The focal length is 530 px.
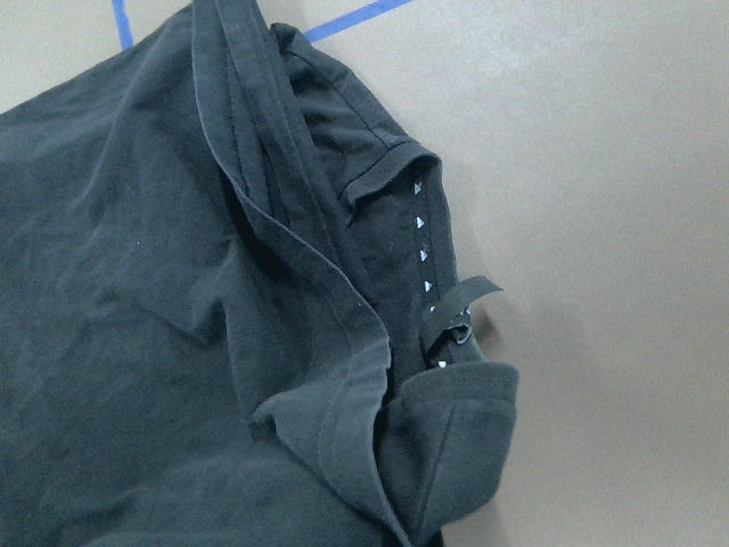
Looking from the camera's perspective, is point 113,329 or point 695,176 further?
point 113,329

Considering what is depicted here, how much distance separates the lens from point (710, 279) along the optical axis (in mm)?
274

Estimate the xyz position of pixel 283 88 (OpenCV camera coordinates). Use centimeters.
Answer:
(-5.0, -11.0, 31.6)

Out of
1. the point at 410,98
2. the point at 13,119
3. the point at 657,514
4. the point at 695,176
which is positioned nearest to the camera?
the point at 657,514

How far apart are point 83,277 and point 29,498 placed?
139 mm

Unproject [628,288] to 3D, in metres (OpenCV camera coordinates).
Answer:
(0.140, 0.009, 0.282)

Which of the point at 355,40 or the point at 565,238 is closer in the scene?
the point at 565,238

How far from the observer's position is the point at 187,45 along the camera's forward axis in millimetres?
354

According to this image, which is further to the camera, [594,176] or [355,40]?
[355,40]

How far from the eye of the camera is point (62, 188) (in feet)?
1.211

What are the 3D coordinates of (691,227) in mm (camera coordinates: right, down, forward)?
(173, -24, 280)

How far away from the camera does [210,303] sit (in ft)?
1.017

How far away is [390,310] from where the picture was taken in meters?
0.288

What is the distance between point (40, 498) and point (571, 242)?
1.141ft

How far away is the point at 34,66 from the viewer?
1.331ft

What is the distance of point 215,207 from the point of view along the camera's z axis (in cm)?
33.1

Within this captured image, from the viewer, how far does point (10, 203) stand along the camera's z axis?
375mm

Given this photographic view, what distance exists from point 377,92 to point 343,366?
0.175 metres

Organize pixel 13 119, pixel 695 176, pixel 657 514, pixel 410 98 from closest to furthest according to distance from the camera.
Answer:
pixel 657 514
pixel 695 176
pixel 410 98
pixel 13 119

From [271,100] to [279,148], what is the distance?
0.031 metres

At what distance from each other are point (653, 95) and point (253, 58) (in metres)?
0.234

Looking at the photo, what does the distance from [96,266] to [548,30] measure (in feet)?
1.051

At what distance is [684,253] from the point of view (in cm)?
27.8
